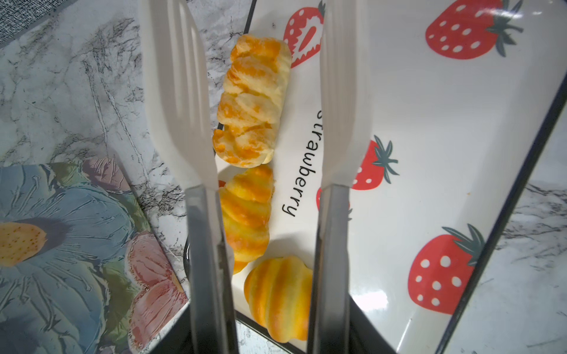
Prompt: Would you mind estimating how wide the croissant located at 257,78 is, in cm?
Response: 5.6

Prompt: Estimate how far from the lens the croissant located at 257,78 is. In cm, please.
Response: 16.7

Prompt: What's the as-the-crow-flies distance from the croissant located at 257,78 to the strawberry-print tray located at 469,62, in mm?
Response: 181

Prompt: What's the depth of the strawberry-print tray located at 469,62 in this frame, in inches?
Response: 6.6

